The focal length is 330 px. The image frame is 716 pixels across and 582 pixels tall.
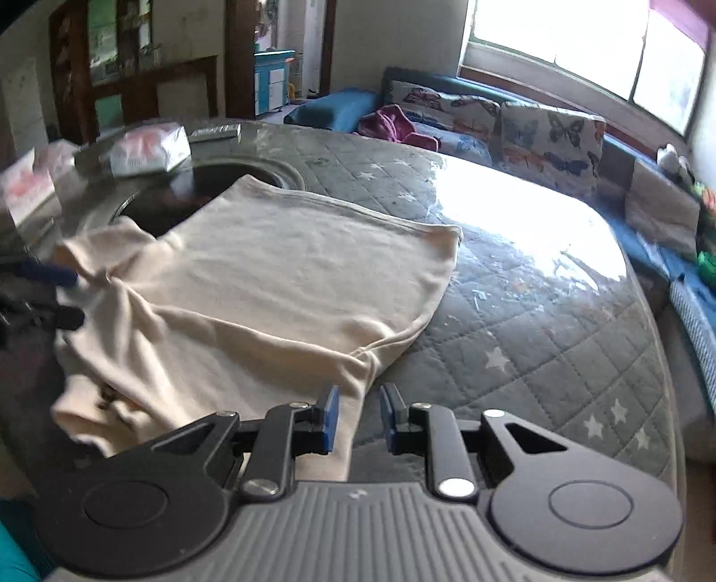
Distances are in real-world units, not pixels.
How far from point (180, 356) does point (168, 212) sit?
24.8 centimetres

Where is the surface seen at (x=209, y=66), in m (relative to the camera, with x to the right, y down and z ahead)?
(-1.152, -1.877, 1.891)

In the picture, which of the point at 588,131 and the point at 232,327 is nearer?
the point at 232,327

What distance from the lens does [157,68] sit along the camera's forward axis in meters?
1.747

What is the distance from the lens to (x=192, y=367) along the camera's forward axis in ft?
0.697

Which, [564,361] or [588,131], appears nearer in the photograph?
[564,361]

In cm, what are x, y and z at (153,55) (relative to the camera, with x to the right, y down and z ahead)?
(-164.1, -202.7, 170.3)

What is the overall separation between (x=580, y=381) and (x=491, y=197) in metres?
0.324

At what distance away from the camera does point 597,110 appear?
1.774 metres

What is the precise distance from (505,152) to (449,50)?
75.3 cm

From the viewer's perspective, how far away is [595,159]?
55.43 inches

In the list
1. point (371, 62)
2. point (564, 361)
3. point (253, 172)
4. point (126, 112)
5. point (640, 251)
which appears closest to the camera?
point (564, 361)

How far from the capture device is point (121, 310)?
22.6 cm

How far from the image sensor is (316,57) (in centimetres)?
365.9

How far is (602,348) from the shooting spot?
0.272m

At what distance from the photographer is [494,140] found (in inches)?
62.36

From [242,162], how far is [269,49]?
3.795 metres

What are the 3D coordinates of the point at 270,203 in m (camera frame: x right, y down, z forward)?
(-0.105, -0.126, 0.380)

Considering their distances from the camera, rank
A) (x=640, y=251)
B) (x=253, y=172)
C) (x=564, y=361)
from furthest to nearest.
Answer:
(x=640, y=251)
(x=253, y=172)
(x=564, y=361)

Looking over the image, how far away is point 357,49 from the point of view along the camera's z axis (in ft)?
5.442

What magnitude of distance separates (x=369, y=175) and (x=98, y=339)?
16.17 inches

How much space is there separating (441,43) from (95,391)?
2.236 meters

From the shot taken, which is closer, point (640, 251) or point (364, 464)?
point (364, 464)
